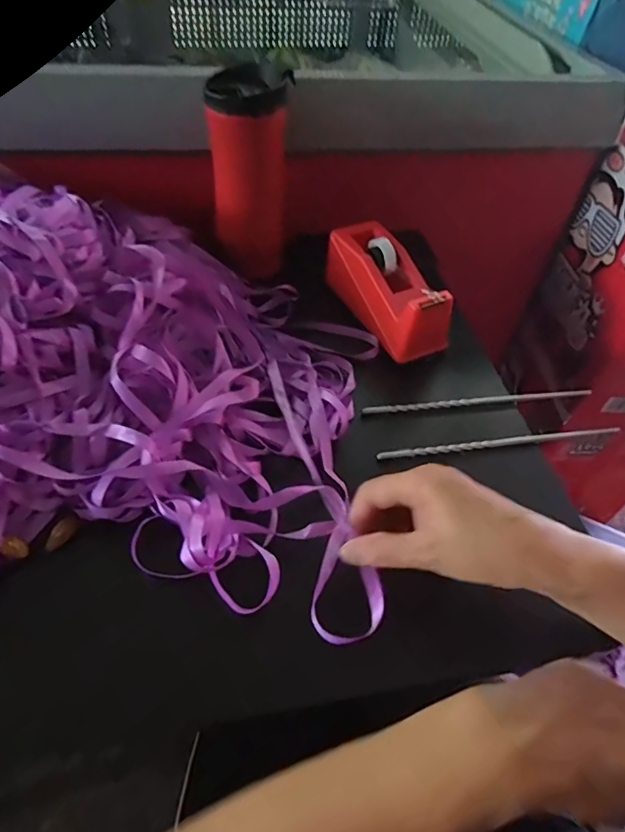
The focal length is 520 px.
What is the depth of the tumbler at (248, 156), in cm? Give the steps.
Edge pixels: (262, 61), (247, 275)
True span ~ 21.6 cm
Span in the image = sqrt((262 - 247)**2 + (275 - 61)**2) = 215 px
Distance = focal length * true span / span in the image = 520 * 21.6 / 215 = 52.2 cm
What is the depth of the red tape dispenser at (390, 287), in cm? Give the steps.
Edge pixels: (336, 229), (443, 350)
True span ~ 15.9 cm
Span in the image = sqrt((443 - 336)**2 + (350 - 229)**2) = 162 px
Distance = focal length * true span / span in the image = 520 * 15.9 / 162 = 51.0 cm
